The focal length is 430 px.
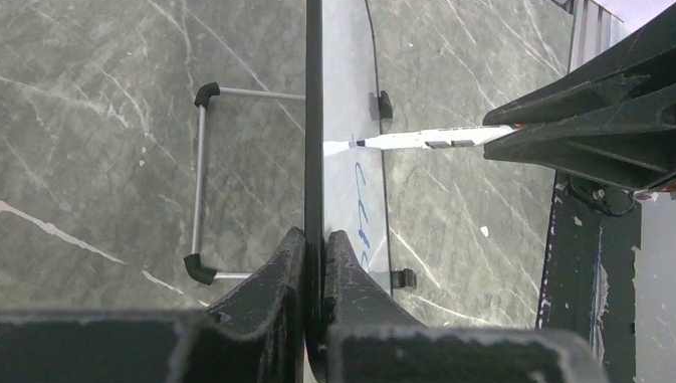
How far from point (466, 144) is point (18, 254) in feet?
0.90

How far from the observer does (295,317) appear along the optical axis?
79mm

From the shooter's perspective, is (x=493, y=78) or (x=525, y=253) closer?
(x=525, y=253)

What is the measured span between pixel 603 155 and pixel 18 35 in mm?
393

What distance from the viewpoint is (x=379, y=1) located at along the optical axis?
485 mm

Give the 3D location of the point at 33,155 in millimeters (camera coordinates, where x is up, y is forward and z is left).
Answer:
(24, 290, 205)

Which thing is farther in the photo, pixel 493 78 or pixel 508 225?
pixel 493 78

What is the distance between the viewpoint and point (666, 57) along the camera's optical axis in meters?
0.17

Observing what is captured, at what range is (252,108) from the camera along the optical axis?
0.37 meters

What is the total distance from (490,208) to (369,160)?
20.2cm

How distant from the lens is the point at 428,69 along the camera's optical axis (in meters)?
0.47

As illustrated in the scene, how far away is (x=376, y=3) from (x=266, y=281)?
0.45m

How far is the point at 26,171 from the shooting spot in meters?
0.28

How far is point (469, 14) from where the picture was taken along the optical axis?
21.31 inches

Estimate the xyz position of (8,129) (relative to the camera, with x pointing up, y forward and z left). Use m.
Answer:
(0.042, 0.291, 0.223)

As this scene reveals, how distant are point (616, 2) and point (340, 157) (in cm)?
71.1

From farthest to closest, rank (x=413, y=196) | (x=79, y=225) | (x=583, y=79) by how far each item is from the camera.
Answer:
(x=413, y=196), (x=79, y=225), (x=583, y=79)

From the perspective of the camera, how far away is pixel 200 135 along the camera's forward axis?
0.34m

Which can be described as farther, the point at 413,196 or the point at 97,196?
the point at 413,196

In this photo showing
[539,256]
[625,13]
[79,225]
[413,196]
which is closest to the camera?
[79,225]

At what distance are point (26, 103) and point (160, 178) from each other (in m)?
0.10

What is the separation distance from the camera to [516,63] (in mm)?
538

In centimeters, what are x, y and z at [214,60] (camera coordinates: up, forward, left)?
(11.3, 37.3, 10.6)
